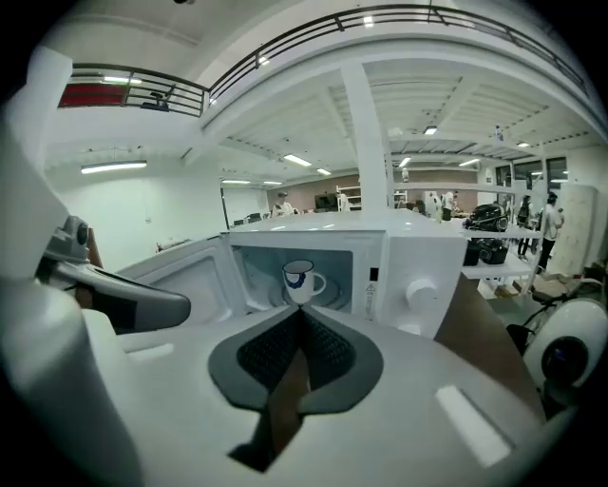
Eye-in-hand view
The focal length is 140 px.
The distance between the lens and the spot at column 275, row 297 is 37.9 centimeters.
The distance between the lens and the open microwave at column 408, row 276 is 14.7 centimeters.
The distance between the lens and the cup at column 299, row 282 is 30.9 centimeters.
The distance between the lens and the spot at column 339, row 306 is 31.4 centimeters.
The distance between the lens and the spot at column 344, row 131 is 225.6 centimeters.
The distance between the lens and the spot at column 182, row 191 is 258.6 centimeters.
